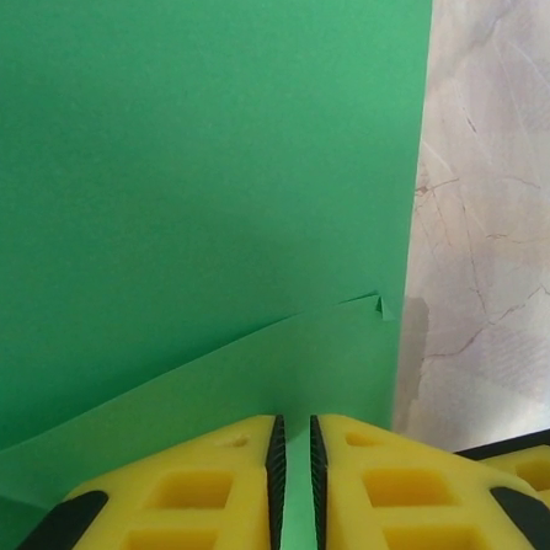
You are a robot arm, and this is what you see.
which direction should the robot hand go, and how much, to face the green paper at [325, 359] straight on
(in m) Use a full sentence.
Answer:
The planar move that aligns the end effector with the green paper at [325, 359] is 0.006 m right and 0.012 m up.
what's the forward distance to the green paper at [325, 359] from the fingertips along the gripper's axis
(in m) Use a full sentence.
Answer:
Counting only the direction the gripper points, the green paper at [325, 359] is ahead of the jaw tips by 0.009 m.
